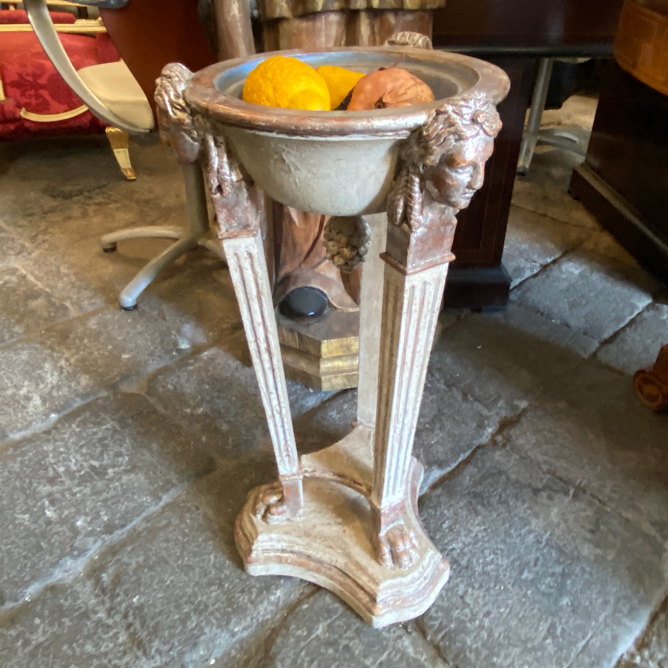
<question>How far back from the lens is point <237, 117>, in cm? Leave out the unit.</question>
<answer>98.8</answer>
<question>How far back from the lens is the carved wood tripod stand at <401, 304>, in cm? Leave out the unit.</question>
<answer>111.7</answer>
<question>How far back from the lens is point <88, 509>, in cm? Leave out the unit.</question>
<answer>156.8</answer>
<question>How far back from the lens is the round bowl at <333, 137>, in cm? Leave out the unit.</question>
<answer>97.3</answer>
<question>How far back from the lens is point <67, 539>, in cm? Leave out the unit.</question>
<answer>151.2</answer>
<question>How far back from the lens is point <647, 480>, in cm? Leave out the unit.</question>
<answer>162.0</answer>
